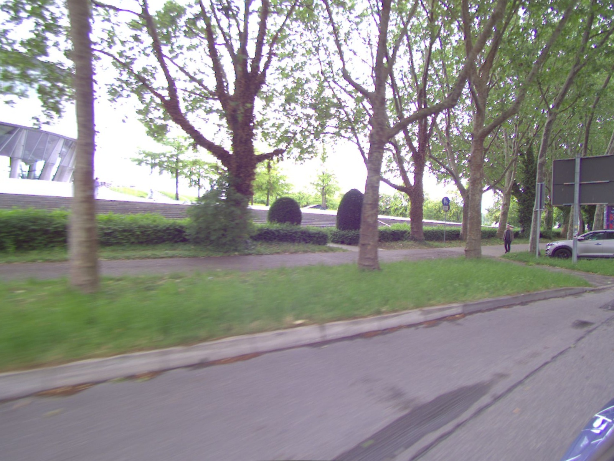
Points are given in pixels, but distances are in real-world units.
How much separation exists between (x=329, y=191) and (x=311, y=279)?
169 ft

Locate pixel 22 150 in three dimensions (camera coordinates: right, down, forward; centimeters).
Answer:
(-4210, -1147, 5564)

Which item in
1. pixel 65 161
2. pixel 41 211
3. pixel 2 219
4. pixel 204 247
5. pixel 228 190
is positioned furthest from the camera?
pixel 65 161

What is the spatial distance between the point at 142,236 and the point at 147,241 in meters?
0.33

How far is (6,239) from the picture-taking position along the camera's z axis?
36.5 ft

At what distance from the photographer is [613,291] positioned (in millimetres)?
9476

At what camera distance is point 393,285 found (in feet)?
24.2

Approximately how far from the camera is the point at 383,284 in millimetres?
6882

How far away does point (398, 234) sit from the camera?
25.7 m

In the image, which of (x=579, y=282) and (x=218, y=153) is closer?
(x=579, y=282)

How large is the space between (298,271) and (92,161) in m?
5.32

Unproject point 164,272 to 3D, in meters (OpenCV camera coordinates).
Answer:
(-3.08, 0.89, 8.20)

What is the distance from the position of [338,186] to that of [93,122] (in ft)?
179

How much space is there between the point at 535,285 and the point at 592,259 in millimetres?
10384

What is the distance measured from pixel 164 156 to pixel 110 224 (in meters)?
25.6

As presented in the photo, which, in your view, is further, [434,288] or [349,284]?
[349,284]

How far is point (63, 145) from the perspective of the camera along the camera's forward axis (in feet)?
202

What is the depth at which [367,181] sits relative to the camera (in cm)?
1044

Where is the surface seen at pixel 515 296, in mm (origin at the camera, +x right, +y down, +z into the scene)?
(4077, 1241, 7550)

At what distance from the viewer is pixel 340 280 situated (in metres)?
8.28

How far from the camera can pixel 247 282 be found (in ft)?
23.1

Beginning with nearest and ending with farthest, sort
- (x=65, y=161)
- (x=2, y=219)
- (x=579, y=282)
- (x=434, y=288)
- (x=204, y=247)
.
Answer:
(x=434, y=288) < (x=579, y=282) < (x=2, y=219) < (x=204, y=247) < (x=65, y=161)

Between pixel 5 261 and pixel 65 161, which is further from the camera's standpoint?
pixel 65 161
